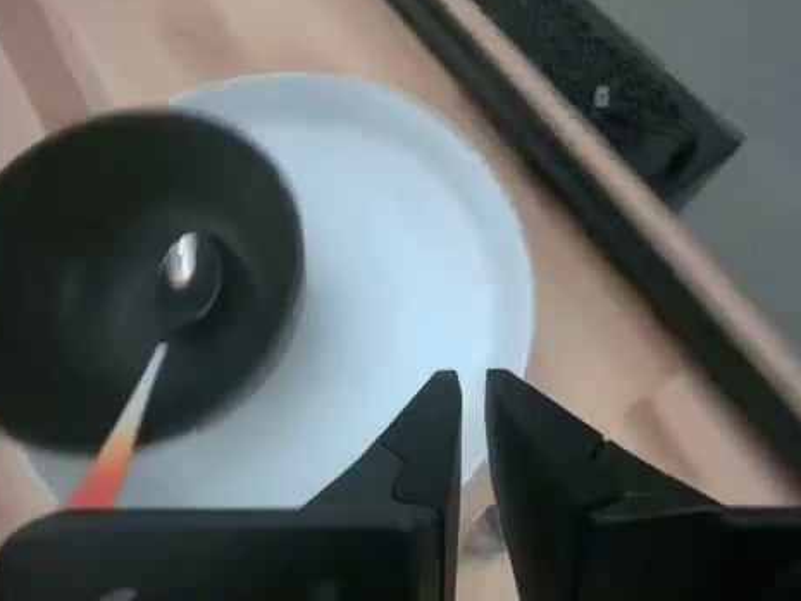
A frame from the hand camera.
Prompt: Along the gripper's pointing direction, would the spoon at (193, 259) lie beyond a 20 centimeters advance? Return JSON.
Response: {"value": false}

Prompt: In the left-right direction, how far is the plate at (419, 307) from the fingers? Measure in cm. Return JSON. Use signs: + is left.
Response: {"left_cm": 1.0}

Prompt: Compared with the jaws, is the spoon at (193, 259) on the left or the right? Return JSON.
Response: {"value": "left"}

